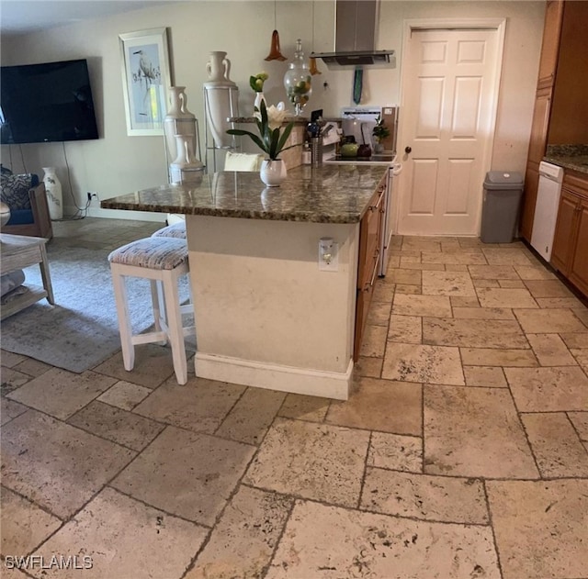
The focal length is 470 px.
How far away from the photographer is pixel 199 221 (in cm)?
203

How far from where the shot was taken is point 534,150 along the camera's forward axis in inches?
174

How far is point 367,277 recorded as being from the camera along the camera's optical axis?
2.41 m

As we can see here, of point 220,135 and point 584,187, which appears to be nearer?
point 584,187

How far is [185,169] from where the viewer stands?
3.87 metres

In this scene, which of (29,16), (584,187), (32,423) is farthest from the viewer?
(29,16)

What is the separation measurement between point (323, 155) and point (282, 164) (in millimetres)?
1816

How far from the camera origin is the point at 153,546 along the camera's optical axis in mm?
1393

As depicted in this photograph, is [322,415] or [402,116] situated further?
[402,116]

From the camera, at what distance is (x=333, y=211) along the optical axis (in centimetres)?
174

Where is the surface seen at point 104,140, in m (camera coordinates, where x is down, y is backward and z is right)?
(-1.96, -6.17, -2.50)

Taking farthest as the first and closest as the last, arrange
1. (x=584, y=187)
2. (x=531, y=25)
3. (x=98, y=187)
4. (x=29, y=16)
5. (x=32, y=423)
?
(x=98, y=187) → (x=29, y=16) → (x=531, y=25) → (x=584, y=187) → (x=32, y=423)

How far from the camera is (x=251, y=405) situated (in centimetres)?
208

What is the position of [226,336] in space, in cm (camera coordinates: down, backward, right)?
(22, -219, -32)

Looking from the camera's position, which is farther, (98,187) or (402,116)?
(98,187)

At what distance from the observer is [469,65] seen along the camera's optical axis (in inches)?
180

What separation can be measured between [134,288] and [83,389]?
1407 mm

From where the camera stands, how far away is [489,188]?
15.0 ft

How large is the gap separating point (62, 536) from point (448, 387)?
1669 millimetres

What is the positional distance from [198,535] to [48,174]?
6.05 metres

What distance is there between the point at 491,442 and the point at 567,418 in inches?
15.9

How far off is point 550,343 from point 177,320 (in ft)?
6.69

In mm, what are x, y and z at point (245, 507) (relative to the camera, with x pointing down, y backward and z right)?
(717, -1531, -158)
